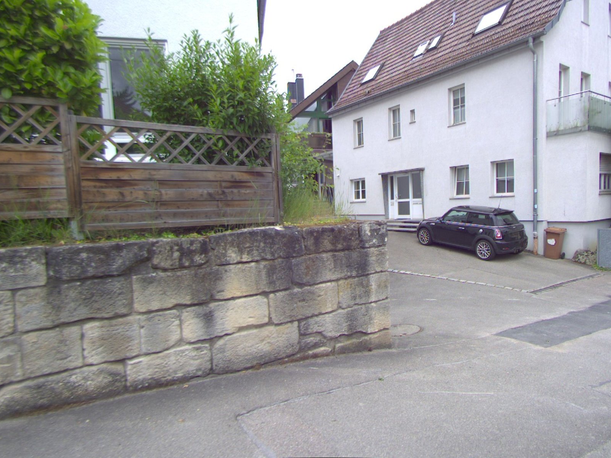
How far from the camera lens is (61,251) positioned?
2.65 m

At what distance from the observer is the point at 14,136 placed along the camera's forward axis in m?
3.26

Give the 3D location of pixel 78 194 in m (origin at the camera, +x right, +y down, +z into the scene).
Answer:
(-1.83, -0.26, 3.16)

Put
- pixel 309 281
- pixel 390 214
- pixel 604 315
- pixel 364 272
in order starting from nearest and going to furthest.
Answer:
pixel 309 281, pixel 364 272, pixel 604 315, pixel 390 214

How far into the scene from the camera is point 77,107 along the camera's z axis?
3.45 meters

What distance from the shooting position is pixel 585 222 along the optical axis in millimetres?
10963

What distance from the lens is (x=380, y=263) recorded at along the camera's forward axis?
4.10 metres

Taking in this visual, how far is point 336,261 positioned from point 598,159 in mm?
12212

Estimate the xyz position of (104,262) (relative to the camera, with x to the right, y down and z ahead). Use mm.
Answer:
(-1431, 232, 2793)

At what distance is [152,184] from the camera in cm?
341

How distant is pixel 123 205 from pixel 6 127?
37.7 inches

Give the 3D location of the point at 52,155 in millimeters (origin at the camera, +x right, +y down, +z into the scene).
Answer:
(-1940, -544, 3028)

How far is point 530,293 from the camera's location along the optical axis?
7388 millimetres

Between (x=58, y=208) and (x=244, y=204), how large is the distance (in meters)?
1.51

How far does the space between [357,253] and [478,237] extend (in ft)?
28.0

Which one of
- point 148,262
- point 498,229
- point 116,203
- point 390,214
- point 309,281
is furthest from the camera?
point 390,214

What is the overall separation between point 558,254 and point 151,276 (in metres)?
12.1

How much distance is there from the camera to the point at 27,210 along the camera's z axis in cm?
302

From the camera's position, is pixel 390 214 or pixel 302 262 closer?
pixel 302 262

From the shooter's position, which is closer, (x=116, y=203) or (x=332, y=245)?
(x=116, y=203)

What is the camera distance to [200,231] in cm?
367

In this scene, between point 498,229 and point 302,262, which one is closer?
point 302,262

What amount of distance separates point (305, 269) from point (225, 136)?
151cm
